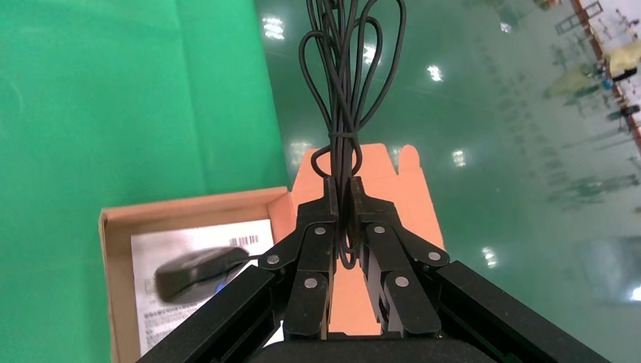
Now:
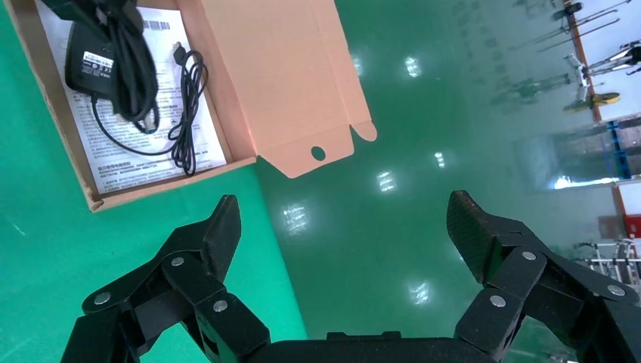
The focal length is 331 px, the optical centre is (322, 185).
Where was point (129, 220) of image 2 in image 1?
out of view
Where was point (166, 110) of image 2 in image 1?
hidden
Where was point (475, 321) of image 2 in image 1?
on the gripper
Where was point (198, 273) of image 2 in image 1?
on the gripper
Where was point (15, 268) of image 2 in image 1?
out of view
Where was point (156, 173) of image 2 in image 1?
out of view
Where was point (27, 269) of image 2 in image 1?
out of view
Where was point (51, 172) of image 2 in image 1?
out of view
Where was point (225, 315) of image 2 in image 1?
on the gripper
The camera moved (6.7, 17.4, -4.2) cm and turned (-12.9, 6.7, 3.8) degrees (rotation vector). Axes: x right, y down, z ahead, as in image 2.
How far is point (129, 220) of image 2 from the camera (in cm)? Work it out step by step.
Same point in image 1: out of view, so can't triangulate
Depth ≈ 35.1 cm
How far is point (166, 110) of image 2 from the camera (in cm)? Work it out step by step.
Same point in image 1: hidden, so can't triangulate
Depth ≈ 38.2 cm
